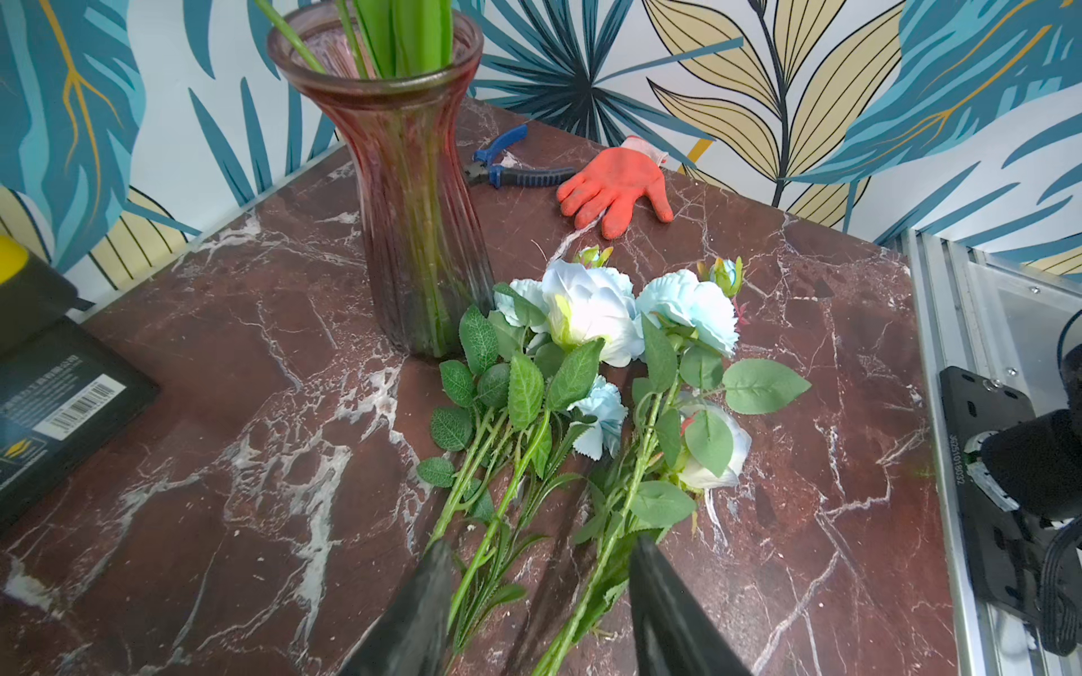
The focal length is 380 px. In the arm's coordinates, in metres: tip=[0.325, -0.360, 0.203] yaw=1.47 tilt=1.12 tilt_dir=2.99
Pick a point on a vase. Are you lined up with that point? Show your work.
Vase: pixel (426, 257)
Going straight down, the gripper lands at: (514, 607)
Offset right in the image: about -0.069 m
Offset up in the image: about 0.176 m
Image right, in the arm's axes = (cos(yaw), sin(yaw)) = (cos(1.47), sin(1.47)) = (0.101, 0.995)
Image up, in the arm's axes = (-sin(yaw), cos(yaw)) = (-0.995, 0.101)
Move = offset right * image right + offset up * image up = -0.069 * (0.101, 0.995) + 0.176 * (-0.995, 0.101) = (-0.182, -0.051) m
Goal = tip + move = (0.325, -0.360) + (-0.182, -0.051) = (0.143, -0.411) m
Distance to move = sqrt((-0.182)^2 + (-0.051)^2) = 0.189 m
Lined up (within 0.02 m)? 0.189 >= 0.02, so no
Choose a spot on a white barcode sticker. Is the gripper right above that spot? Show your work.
White barcode sticker: pixel (96, 395)
Going straight down, the gripper lands at: (514, 607)
Offset right in the image: about -0.288 m
Offset up in the image: about 0.110 m
Image right, in the arm's axes = (cos(yaw), sin(yaw)) = (cos(1.47), sin(1.47)) = (0.101, 0.995)
Image up, in the arm's axes = (-sin(yaw), cos(yaw)) = (-0.995, 0.101)
Move = offset right * image right + offset up * image up = -0.288 * (0.101, 0.995) + 0.110 * (-0.995, 0.101) = (-0.139, -0.275) m
Goal = tip + move = (0.325, -0.360) + (-0.139, -0.275) = (0.186, -0.635) m
Distance to move = sqrt((-0.139)^2 + (-0.275)^2) = 0.308 m
Lined up (within 0.02 m)? 0.308 >= 0.02, so no
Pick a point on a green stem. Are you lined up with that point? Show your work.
Green stem: pixel (287, 29)
Going straight down, the gripper lands at: (514, 607)
Offset right in the image: about -0.118 m
Offset up in the image: about 0.193 m
Image right, in the arm's axes = (cos(yaw), sin(yaw)) = (cos(1.47), sin(1.47)) = (0.101, 0.995)
Image up, in the arm's axes = (-sin(yaw), cos(yaw)) = (-0.995, 0.101)
Move = offset right * image right + offset up * image up = -0.118 * (0.101, 0.995) + 0.193 * (-0.995, 0.101) = (-0.204, -0.098) m
Goal = tip + move = (0.325, -0.360) + (-0.204, -0.098) = (0.121, -0.458) m
Distance to move = sqrt((-0.204)^2 + (-0.098)^2) = 0.226 m
Lined up (within 0.02 m)? 0.226 >= 0.02, so no
